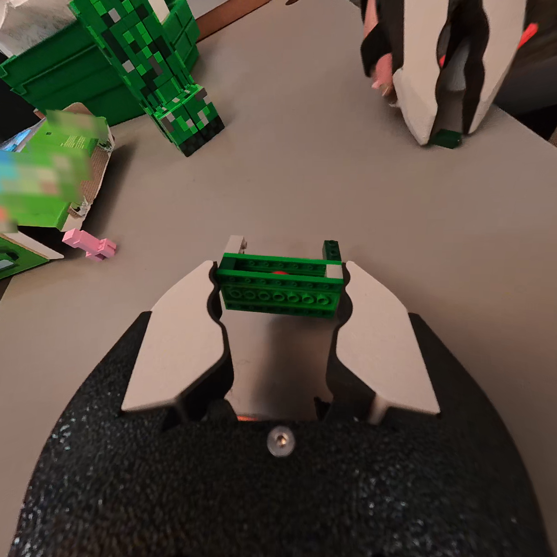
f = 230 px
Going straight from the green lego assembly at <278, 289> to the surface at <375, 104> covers 23.9 cm.
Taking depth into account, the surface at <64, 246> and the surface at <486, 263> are 43.6 cm apart.
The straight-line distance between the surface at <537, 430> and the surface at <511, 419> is 0.9 cm.
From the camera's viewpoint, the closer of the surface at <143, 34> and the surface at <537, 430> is the surface at <537, 430>.
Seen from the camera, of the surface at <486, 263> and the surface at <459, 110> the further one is the surface at <459, 110>.
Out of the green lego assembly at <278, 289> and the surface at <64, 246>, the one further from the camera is the surface at <64, 246>.
